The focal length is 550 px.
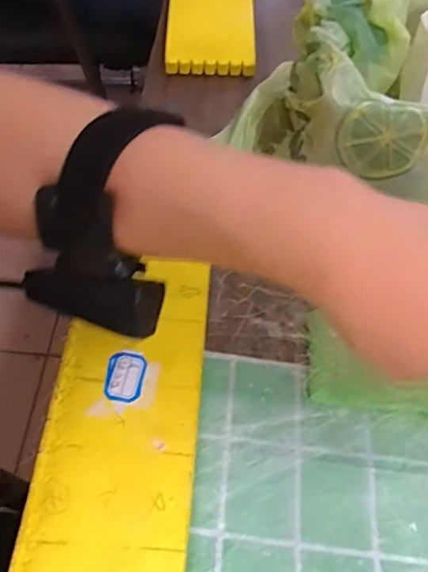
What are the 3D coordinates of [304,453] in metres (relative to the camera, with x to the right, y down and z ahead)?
(0.048, 0.090, 0.302)

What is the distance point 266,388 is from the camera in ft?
1.06

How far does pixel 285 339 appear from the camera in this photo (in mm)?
341

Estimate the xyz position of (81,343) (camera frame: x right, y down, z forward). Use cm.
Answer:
(-7.9, 3.4, 32.4)

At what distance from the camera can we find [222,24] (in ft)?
1.61

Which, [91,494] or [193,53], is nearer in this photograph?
[91,494]

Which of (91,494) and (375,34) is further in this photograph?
(375,34)

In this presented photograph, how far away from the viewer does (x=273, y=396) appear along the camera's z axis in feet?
1.05

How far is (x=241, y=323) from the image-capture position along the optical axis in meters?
0.35

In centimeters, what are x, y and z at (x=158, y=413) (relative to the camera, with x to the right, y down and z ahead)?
(-3.1, 6.9, 30.0)

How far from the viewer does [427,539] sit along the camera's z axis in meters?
0.28

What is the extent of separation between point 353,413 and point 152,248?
0.495ft

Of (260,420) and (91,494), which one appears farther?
(260,420)

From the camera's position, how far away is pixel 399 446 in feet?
1.00

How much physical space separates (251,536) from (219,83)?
1.196 feet

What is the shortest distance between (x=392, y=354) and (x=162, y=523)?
13.6 cm

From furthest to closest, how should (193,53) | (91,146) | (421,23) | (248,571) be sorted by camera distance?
1. (193,53)
2. (421,23)
3. (248,571)
4. (91,146)

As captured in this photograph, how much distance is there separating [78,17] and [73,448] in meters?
0.77

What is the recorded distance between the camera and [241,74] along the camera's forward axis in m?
0.48

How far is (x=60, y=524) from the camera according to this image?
0.879 feet

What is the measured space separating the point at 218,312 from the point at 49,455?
0.13 metres

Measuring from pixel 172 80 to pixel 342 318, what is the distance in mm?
331

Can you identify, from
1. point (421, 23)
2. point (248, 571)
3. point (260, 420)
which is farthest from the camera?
point (421, 23)
